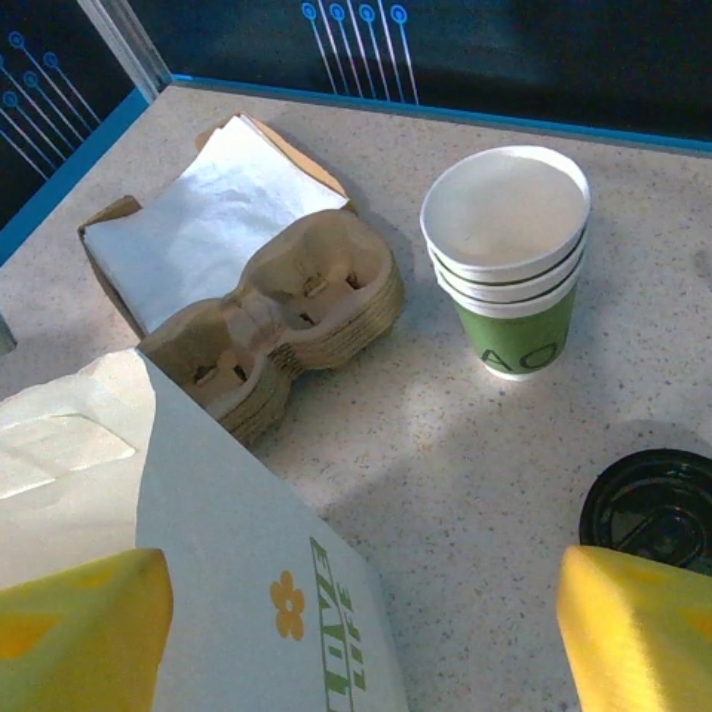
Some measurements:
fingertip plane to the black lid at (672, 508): 7.1 inches
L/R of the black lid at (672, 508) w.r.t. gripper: Right
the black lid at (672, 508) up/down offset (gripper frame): 5.5 inches down
